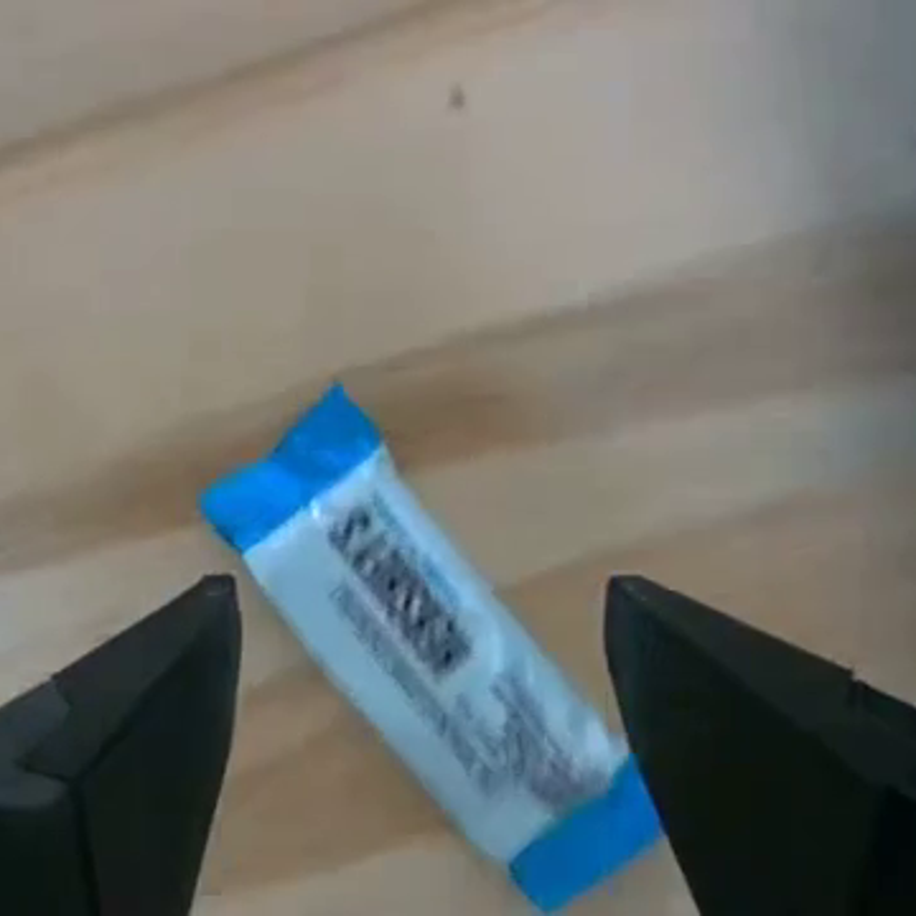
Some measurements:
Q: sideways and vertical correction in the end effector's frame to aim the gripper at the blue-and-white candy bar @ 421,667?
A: Right 0.2 cm, down 2.6 cm.
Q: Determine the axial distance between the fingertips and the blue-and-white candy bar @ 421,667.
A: Roughly 2.5 cm.
